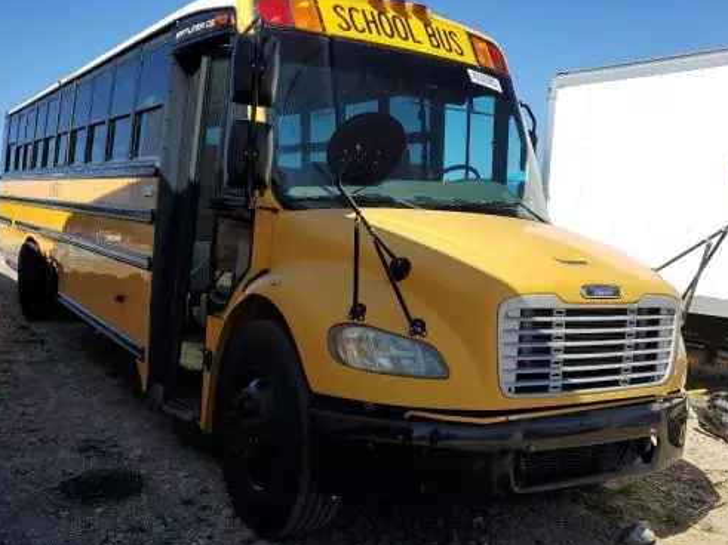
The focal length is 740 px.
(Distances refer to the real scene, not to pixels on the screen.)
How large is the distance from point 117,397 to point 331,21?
3500 millimetres

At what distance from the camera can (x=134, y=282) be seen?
5.06m

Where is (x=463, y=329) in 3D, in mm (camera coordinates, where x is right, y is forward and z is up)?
(390, 2904, -225)

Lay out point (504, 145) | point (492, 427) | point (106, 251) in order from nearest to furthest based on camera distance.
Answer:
point (492, 427), point (504, 145), point (106, 251)

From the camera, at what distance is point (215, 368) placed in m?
3.84

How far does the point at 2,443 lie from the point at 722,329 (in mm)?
6367

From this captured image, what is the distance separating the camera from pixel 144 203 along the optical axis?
4.87m

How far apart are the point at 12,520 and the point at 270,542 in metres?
1.29

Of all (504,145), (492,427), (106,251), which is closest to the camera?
(492,427)

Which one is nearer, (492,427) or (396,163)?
(492,427)

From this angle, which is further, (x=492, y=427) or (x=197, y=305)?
(x=197, y=305)

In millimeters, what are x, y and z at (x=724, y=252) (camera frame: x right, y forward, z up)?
(3303, 6875, 180)

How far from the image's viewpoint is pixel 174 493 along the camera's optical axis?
3.97 m

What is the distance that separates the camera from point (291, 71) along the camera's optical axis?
3774mm

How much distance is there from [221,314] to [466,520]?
1701 millimetres

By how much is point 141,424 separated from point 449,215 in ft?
9.39

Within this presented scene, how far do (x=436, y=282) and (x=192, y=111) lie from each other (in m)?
2.30

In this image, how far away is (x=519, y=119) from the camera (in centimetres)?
455

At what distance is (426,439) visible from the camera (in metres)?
2.80

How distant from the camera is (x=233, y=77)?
327cm

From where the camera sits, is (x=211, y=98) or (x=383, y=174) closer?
(x=383, y=174)

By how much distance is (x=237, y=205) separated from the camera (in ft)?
12.6

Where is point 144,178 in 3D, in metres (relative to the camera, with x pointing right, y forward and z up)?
(-1.47, 4.91, 0.63)
